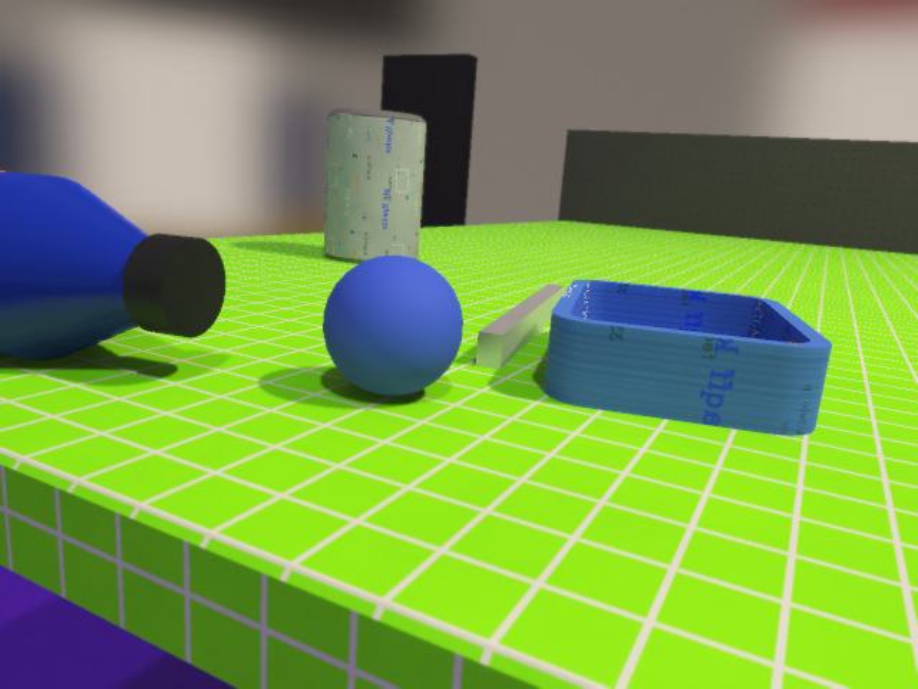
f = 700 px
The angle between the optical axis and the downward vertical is 77 deg.
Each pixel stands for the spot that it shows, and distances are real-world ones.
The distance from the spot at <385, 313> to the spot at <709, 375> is 9.7cm.
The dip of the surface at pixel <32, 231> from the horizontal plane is 57 deg.
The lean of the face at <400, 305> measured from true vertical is 27 deg.
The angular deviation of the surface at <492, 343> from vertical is 0 deg.
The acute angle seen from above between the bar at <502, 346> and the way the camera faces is 16 deg.
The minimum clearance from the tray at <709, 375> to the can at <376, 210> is 23.4cm.
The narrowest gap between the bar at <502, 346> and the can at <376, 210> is 16.4cm.
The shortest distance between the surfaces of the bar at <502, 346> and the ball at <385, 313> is 2.8cm.
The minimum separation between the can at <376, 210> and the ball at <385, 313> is 28.7cm.
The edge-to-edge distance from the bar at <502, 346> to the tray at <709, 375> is 1.5cm.
